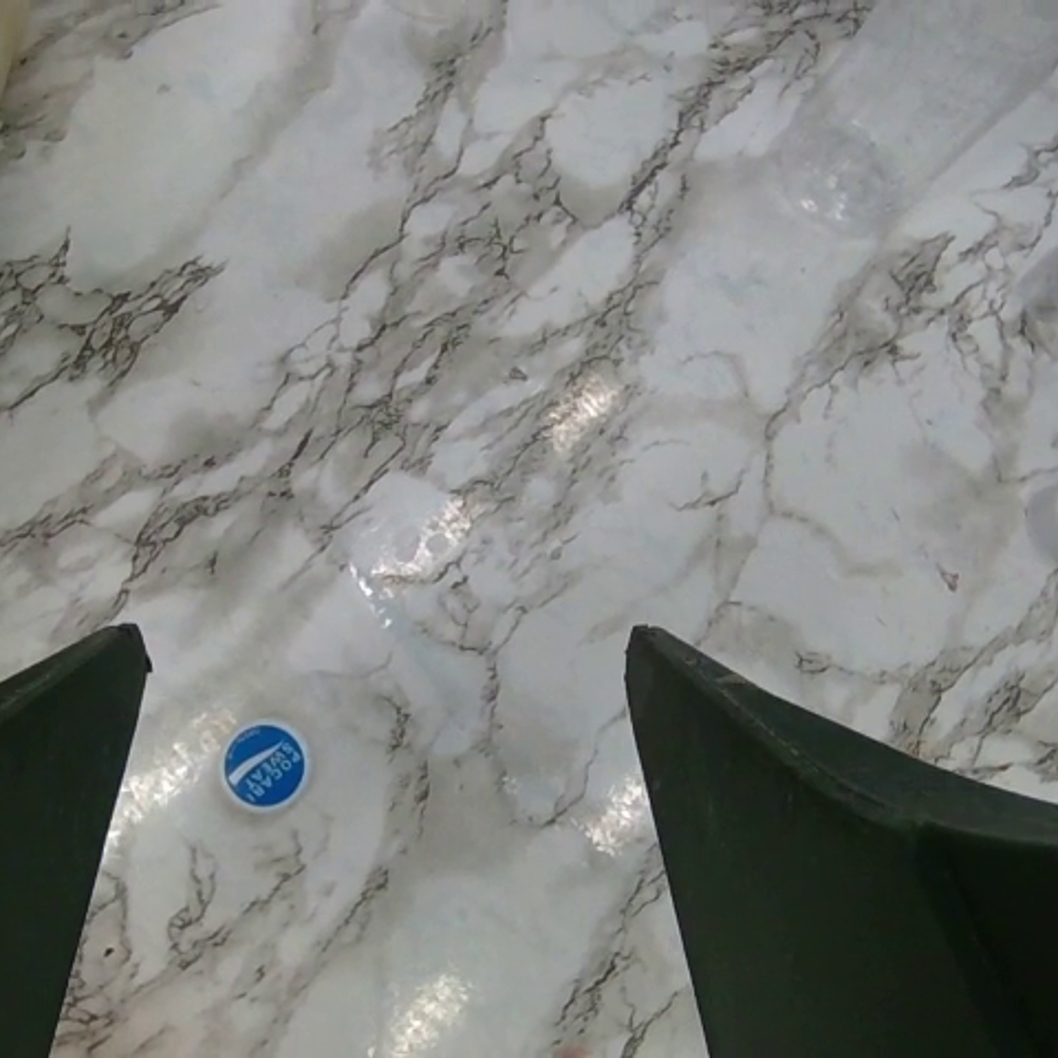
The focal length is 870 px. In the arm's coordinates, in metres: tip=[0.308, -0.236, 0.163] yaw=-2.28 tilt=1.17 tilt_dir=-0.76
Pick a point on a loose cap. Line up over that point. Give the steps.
Loose cap: pixel (263, 768)
Spot straight below the gripper: (346, 722)
Offset right in the picture: about -0.025 m
Offset up in the picture: about -0.015 m
Picture right, in the arm's axes = (cos(yaw), sin(yaw)) = (cos(-2.28), sin(-2.28)) = (-0.651, -0.759)
Picture up, in the arm's axes = (-sin(yaw), cos(yaw)) = (0.759, -0.651)
Move = offset right * picture right + offset up * picture up = -0.025 * (-0.651, -0.759) + (-0.015) * (0.759, -0.651) = (0.005, 0.029) m
Target = tip + move = (0.308, -0.236) + (0.005, 0.029) = (0.313, -0.207) m
Distance to move = sqrt(0.005^2 + 0.029^2) = 0.029 m
Already lined up (within 0.02 m)? 0.029 >= 0.02, so no
